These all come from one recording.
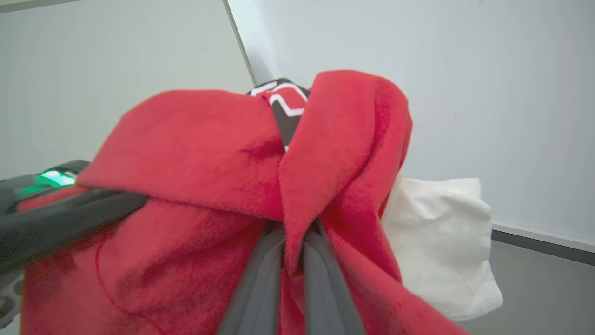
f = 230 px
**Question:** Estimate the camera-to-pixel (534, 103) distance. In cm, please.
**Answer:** 44.9 cm.

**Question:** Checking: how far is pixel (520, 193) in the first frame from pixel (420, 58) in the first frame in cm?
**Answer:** 43.1 cm.

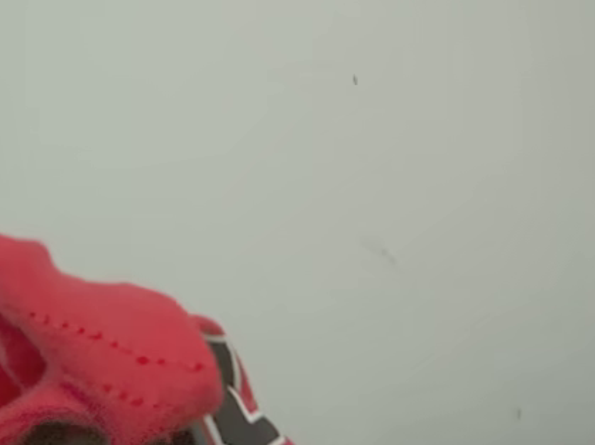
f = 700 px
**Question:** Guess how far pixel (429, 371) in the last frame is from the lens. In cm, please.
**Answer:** 72.9 cm.

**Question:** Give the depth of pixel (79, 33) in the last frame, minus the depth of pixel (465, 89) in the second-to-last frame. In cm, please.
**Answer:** 12.0 cm.

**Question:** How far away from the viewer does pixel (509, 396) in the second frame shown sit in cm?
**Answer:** 73.5 cm.

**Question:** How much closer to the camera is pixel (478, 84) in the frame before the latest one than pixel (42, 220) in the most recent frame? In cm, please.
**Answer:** 18.1 cm.

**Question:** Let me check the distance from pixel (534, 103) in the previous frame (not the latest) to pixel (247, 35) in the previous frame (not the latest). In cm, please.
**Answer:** 74.3 cm.

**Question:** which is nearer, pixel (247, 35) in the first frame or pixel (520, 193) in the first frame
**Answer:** Pixel (520, 193) in the first frame.

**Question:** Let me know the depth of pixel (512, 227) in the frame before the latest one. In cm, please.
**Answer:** 60.0 cm.

